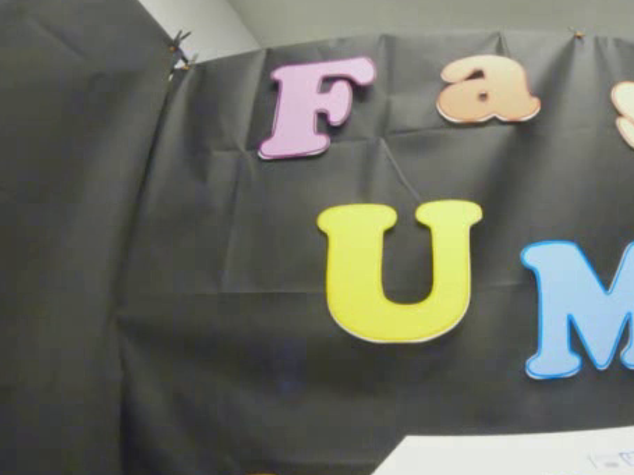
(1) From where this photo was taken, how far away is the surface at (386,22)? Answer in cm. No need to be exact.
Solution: It's 258 cm away.
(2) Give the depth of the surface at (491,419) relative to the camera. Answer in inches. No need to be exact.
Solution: It's about 30 in away.
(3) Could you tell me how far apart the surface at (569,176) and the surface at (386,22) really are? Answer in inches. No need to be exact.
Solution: Close to 87 in.
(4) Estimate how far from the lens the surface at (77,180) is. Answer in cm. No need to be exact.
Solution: The surface at (77,180) sits about 93 cm away.
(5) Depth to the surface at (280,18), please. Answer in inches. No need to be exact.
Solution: The surface at (280,18) sits about 108 in away.
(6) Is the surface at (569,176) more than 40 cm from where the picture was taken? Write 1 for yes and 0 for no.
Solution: 1
